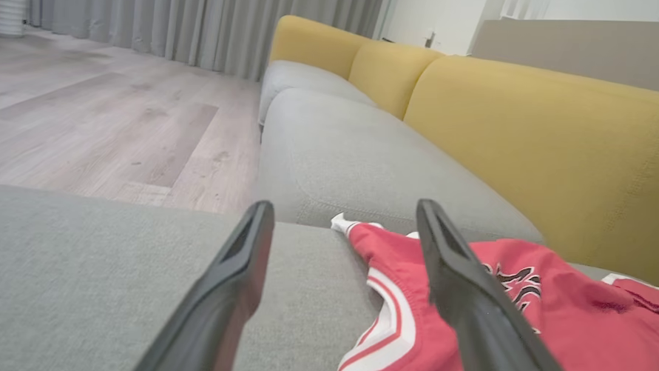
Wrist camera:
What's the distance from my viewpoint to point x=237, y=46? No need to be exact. 3328 millimetres.
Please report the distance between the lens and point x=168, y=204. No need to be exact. 1076 millimetres.
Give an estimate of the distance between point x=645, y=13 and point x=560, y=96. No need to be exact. 756 millimetres.
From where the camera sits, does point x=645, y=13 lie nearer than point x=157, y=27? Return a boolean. True
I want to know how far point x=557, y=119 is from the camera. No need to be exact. 830 millimetres.
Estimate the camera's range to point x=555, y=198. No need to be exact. 784 millimetres.
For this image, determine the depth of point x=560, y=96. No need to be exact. 853 millimetres.
